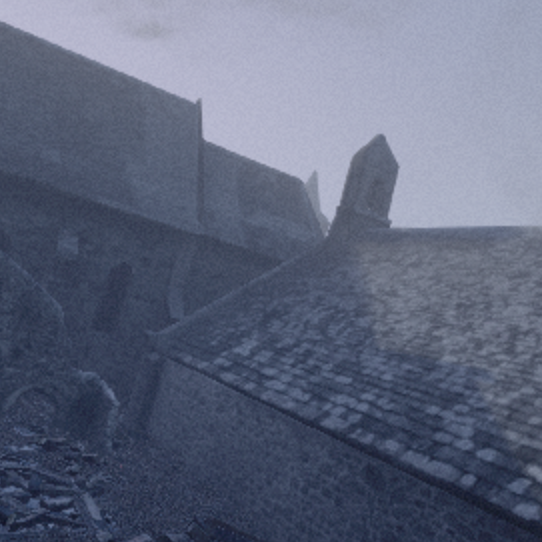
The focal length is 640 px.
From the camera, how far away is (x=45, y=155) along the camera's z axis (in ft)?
75.1

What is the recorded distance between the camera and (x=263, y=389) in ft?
52.6

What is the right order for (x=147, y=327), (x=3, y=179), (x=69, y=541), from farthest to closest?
(x=147, y=327)
(x=3, y=179)
(x=69, y=541)

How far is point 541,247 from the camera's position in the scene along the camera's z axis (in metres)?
17.0

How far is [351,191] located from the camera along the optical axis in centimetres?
2572

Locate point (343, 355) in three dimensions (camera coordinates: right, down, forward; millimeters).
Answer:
(1802, 1969, 15861)

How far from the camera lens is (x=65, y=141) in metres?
23.7

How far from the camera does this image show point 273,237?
90.7ft

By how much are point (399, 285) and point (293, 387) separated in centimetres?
486

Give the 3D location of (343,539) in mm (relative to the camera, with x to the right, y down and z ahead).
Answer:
(1361, 4796, 12273)

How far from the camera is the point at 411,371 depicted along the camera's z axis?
1376 cm

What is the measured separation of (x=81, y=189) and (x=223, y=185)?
274 inches

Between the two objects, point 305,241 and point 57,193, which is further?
point 305,241

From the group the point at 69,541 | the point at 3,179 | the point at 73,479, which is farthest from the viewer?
the point at 3,179

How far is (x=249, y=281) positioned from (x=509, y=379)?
1576 cm

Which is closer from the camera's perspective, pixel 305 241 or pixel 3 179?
pixel 3 179

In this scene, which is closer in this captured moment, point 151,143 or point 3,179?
point 3,179

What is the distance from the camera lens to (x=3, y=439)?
17154mm

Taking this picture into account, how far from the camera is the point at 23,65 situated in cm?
2466

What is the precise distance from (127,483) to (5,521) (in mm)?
3801

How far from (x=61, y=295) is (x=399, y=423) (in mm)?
13519

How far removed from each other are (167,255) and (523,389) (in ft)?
51.9

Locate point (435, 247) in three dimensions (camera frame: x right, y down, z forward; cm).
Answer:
(529, -83, 2021)
